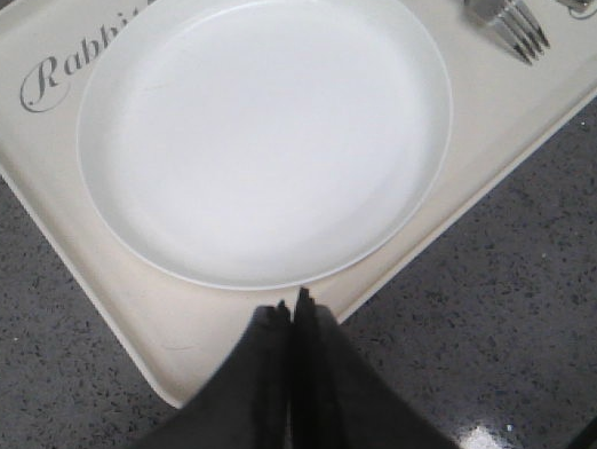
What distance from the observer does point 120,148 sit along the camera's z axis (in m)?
0.29

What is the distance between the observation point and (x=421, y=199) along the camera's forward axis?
9.92 inches

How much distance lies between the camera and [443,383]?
0.24 meters

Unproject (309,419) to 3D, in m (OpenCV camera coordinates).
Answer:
(0.002, 0.031, 0.091)

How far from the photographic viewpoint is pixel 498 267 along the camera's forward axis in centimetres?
25.3

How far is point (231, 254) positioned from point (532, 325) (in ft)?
0.45

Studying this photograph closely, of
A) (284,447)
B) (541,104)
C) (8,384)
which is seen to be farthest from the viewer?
(541,104)

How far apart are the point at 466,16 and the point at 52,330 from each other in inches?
10.48

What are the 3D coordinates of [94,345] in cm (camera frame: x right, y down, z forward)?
(-9.5, 5.6, 26.1)

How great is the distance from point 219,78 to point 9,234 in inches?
5.35

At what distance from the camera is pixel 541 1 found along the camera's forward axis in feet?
1.00

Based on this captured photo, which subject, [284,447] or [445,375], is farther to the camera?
[445,375]

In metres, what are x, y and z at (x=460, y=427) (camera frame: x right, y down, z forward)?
(0.066, 0.082, 0.230)

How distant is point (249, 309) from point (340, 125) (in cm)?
10.4

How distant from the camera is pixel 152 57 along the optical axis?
1.037 feet

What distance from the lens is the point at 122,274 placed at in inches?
10.68

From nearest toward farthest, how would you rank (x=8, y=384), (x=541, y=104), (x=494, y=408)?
(x=494, y=408)
(x=8, y=384)
(x=541, y=104)

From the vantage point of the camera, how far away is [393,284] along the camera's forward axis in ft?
0.84

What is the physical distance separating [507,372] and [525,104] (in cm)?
13.2

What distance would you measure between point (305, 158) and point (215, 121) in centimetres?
5.4

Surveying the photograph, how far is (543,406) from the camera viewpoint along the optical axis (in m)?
0.23

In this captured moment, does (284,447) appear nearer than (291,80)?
Yes

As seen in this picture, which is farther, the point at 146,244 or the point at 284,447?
the point at 146,244
